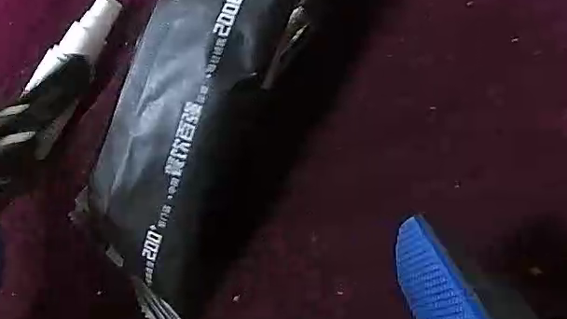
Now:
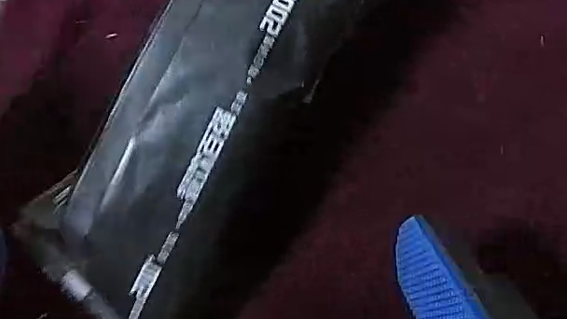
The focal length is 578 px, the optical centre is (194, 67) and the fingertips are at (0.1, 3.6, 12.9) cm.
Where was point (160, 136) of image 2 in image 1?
[147, 130]
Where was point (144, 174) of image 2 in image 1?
[139, 161]
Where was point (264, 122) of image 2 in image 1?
[226, 108]
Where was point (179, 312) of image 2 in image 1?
[181, 273]
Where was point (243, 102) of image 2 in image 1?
[206, 94]
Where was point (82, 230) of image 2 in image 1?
[103, 212]
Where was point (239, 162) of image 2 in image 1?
[211, 142]
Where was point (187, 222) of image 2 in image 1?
[176, 195]
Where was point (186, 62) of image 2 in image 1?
[162, 68]
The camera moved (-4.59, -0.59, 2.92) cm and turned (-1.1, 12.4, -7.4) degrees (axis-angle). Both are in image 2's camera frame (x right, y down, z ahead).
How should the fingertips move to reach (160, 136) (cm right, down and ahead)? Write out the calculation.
Match in image 1: (147, 130)
Lens distortion: small
Corrected for the turn = (147, 130) rotated by (1.1, -12.4, 7.4) degrees = (10, 106)
Shift in x = 10 − 160 = -150 px
Pixels from centre = 10 − 194 = -184 px
Depth = (focal length × move right − pixels from centre × move ahead) / shift = (578 × (-4.59) − (-184) × 2.92) / (-150) = (-2653.02 − (-537.28)) / (-150) = -2115.74 / (-150) = 14.1 cm
Right of the camera = (x − centre x) × depth / focal length = (160 − 194) × 14.1 / 578 = -0.8 cm
Down from the camera = (y − centre y) × depth / focal length = (136 − 67) × 14.1 / 578 = 1.7 cm
Offset = (right, down, depth) − fingertips = (-0.8, 1.7, 14.1) − (0.1, 3.6, 12.9) = (-0.9, -1.9, 1.2) cm
Between the fingers? no
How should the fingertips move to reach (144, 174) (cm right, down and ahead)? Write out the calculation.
Match in image 1: (139, 161)
Lens distortion: small
Corrected for the turn = (139, 161) rotated by (1.1, -12.4, 7.4) degrees = (-3, 137)
Shift in x = -3 − 144 = -147 px
Pixels from centre = -3 − 194 = -197 px
Depth = (focal length × move right − pixels from centre × move ahead) / shift = (578 × (-4.59) − (-197) × 2.92) / (-147) = (-2653.02 − (-575.24)) / (-147) = -2077.78 / (-147) = 14.1 cm
Right of the camera = (x − centre x) × depth / focal length = (144 − 194) × 14.1 / 578 = -1.2 cm
Down from the camera = (y − centre y) × depth / focal length = (174 − 67) × 14.1 / 578 = 2.6 cm
Offset = (right, down, depth) − fingertips = (-1.2, 2.6, 14.1) − (0.1, 3.6, 12.9) = (-1.3, -1.0, 1.2) cm
Between the fingers? maybe
